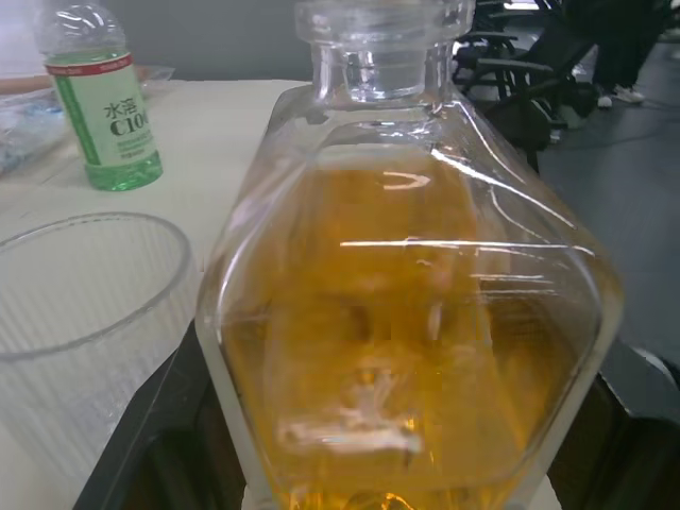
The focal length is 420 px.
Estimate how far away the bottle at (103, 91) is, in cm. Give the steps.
Real size ≈ 5.8 cm
Edges: (63, 106), (136, 80)
Size in pixels = √((136 − 63)² + (106 − 80)²) = 77 px
Depth = focal length × real size / size in pixels = 420 × 5.8 / 77 = 31.6 cm
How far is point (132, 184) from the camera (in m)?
0.36
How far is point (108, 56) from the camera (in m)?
0.32
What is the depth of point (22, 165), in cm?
37.9
